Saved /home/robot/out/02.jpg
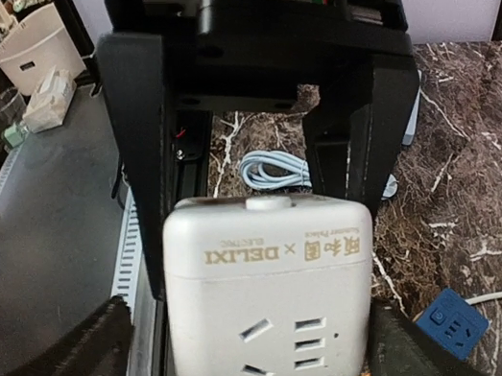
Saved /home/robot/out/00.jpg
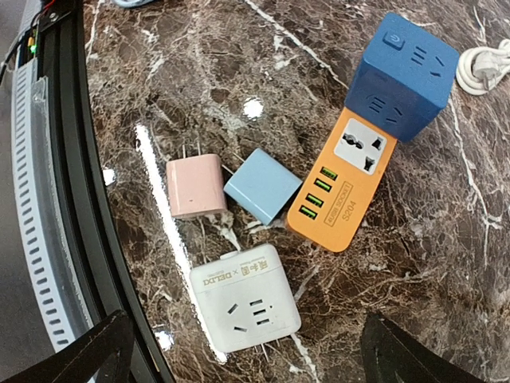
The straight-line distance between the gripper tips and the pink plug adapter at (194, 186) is 12 centimetres.
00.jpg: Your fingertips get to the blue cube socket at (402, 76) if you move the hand 9 centimetres to the right, 9 centimetres up and 9 centimetres forward.
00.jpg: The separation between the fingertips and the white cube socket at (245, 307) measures 6 centimetres.
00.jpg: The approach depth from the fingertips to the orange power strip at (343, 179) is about 11 centimetres.
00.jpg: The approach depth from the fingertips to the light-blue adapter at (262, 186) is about 11 centimetres.
